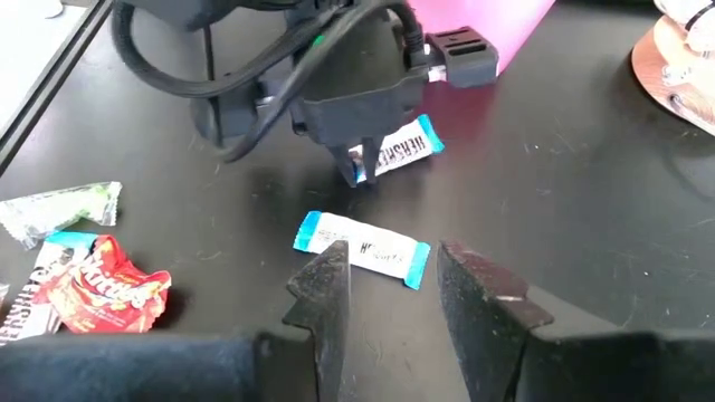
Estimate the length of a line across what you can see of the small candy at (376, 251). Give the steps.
Real span ≈ 9.3 cm
Opposite edges: (300, 225), (423, 267)
Apparent span = √((423 − 300)² + (267 − 225)²) = 130 px
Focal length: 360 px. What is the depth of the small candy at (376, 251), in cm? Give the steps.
Depth = focal length × real span / apparent span = 360 × 9.3 / 130 = 25.8 cm
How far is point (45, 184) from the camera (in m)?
0.272
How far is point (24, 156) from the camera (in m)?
0.282
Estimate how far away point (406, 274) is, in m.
0.254
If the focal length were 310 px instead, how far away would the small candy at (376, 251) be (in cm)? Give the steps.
Depth = focal length × real span / apparent span = 310 × 9.3 / 130 = 22.2 cm
